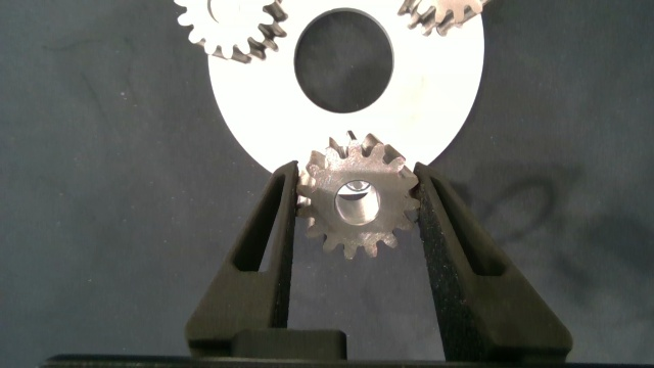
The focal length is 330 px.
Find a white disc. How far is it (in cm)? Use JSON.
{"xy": [282, 128], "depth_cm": 17.8}
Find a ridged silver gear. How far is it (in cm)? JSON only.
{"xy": [441, 14], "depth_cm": 14.3}
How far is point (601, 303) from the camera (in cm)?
20.5
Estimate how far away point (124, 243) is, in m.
0.205
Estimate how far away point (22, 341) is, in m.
0.226
